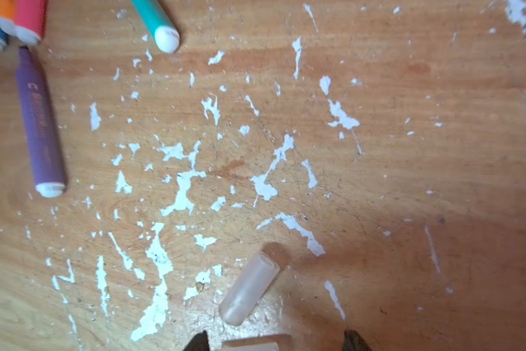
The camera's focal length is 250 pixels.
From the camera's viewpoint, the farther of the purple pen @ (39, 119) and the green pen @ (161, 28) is the purple pen.
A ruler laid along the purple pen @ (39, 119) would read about 12.3 centimetres.
